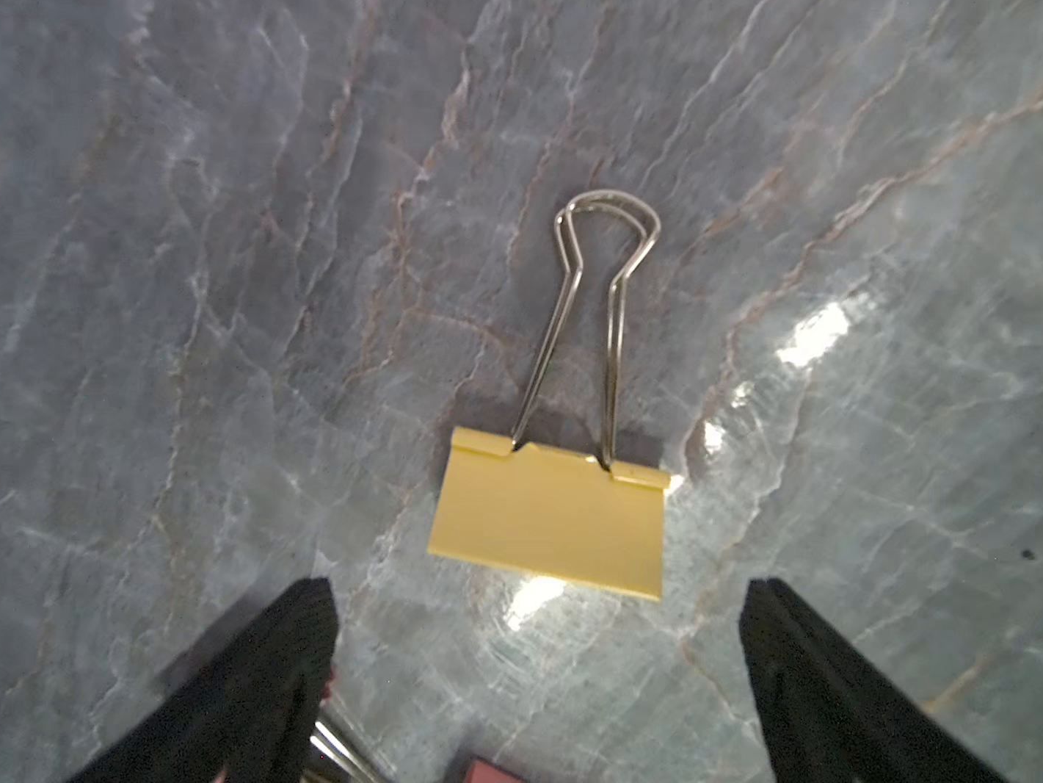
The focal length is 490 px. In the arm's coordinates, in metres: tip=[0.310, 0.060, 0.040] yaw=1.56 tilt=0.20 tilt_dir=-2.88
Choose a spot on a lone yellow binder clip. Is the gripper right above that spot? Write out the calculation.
Lone yellow binder clip: pixel (550, 512)
Where the gripper would land: (539, 573)
Gap right in the picture ≈ 0.002 m
Gap up in the picture ≈ 0.010 m
Picture right, in the arm's axes = (cos(yaw), sin(yaw)) = (cos(1.56), sin(1.56)) = (0.011, 1.000)
Picture up, in the arm's axes = (-sin(yaw), cos(yaw)) = (-1.000, 0.011)
Move = gap right × picture right + gap up × picture up = 0.002 × (0.011, 1.000) + 0.010 × (-1.000, 0.011) = (-0.010, 0.002) m
Target = tip + move = (0.310, 0.060) + (-0.010, 0.002) = (0.300, 0.062) m
Length of the move = √((-0.010)² + 0.002²) = 0.010 m
Lined up (within 0.02 m)? 0.010 < 0.02, so yes
